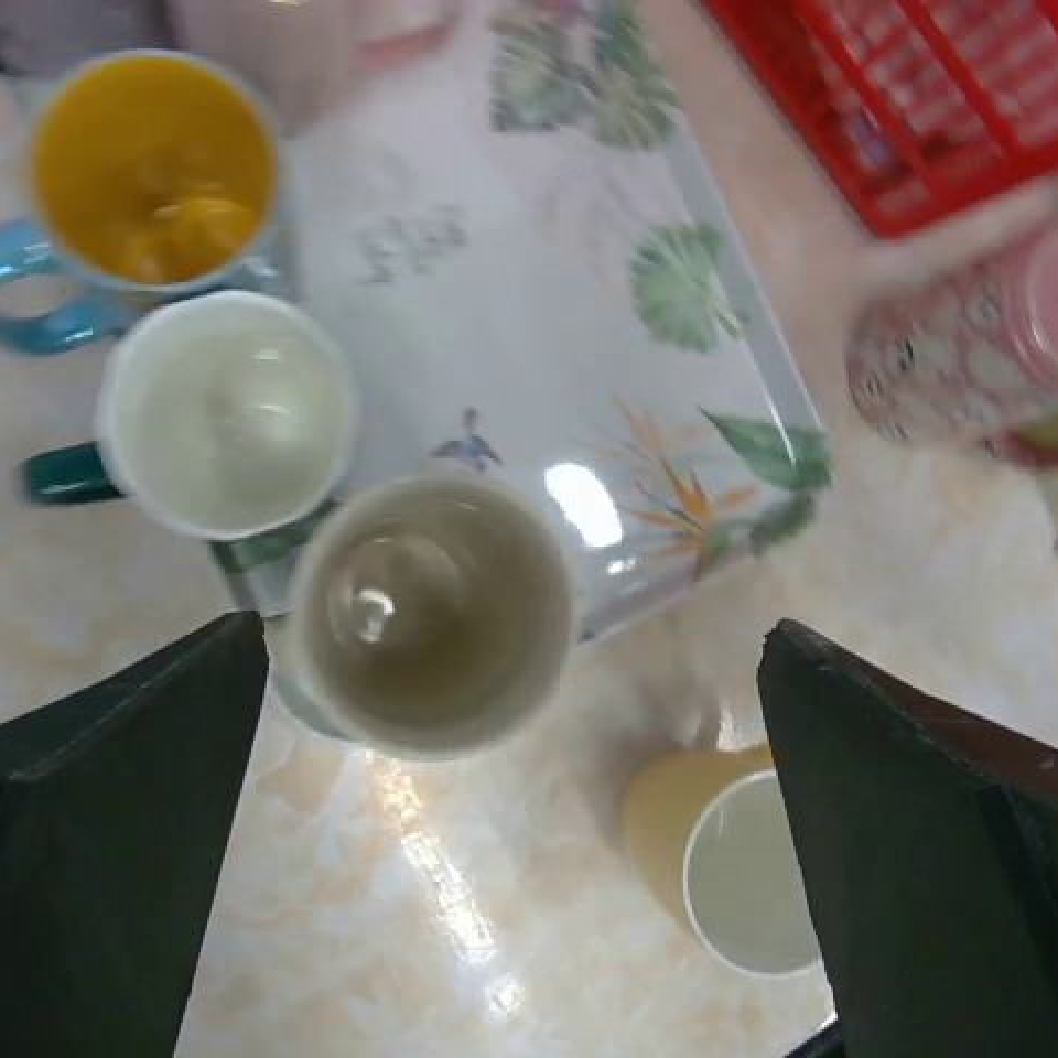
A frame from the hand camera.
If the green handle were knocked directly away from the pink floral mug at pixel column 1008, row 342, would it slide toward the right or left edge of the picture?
Left.
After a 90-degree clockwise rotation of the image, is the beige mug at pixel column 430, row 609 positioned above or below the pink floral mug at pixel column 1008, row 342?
Above.
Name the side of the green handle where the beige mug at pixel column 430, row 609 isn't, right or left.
Left.
